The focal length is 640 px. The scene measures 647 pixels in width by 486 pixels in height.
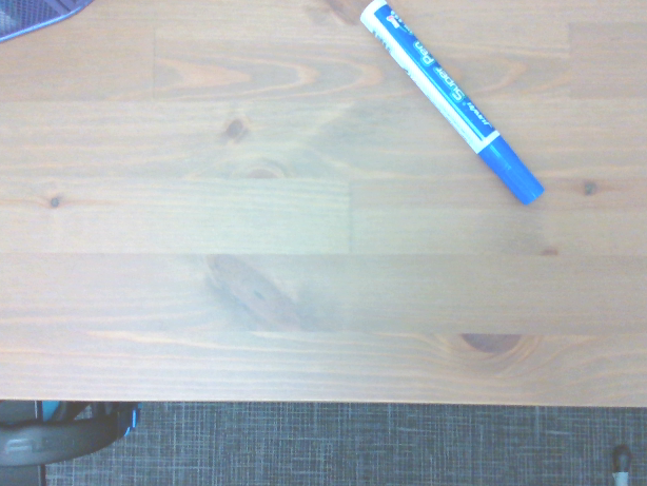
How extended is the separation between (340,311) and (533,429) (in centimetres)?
84.0

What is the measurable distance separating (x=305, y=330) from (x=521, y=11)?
0.230 meters

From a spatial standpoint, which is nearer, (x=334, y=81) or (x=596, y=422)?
(x=334, y=81)

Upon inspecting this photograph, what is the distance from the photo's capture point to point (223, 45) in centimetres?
38.8

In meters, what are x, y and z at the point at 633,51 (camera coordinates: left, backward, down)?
(-0.184, -0.381, -0.114)

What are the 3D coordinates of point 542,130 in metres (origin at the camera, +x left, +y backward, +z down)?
(-0.130, -0.381, -0.067)

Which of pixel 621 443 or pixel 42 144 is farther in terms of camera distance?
pixel 621 443

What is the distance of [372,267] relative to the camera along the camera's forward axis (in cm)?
38.0

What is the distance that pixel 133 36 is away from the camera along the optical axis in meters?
0.390

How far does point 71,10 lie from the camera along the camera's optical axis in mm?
387

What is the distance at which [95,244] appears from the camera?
0.386 meters

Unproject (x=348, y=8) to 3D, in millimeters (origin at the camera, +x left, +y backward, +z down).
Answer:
(-15, -387, -141)

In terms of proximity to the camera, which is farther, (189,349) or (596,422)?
(596,422)

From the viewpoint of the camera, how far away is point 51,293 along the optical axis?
38.7 cm

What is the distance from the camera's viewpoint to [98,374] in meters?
0.383

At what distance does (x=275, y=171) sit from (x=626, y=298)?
0.721ft

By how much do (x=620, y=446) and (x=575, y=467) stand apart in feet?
0.267

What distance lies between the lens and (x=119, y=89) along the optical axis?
0.389 meters

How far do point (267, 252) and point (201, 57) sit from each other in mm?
125

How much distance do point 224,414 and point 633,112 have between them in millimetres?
889

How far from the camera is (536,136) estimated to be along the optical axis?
0.381 metres
